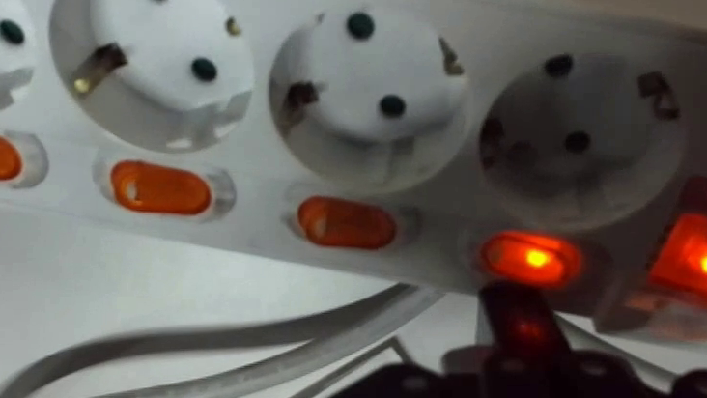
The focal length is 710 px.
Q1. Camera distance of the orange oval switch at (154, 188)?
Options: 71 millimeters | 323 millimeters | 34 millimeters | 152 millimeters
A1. 152 millimeters

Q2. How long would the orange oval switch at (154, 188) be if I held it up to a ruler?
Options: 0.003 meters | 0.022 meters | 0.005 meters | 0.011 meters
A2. 0.022 meters

